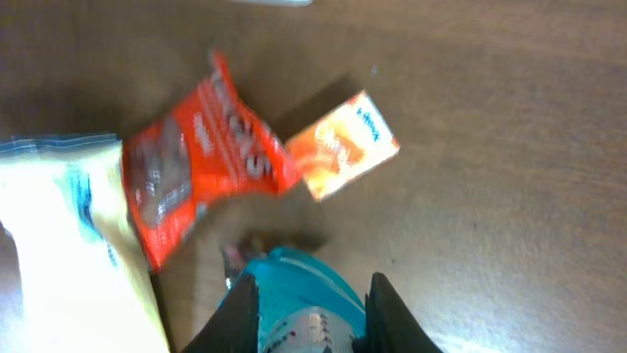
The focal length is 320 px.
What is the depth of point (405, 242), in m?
0.266
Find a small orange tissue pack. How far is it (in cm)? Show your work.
Location: (347, 143)
Endpoints: (323, 117), (359, 174)
Apparent size = √((359 - 323)² + (174 - 117)²) = 67 px
Physical size ≈ 5.2 cm
Depth = focal length · physical size / apparent size = 320 · 5.2 / 67 = 24.8 cm
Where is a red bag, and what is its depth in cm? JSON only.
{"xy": [208, 155], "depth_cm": 23.2}
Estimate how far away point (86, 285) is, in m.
0.257
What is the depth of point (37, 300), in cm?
27.3
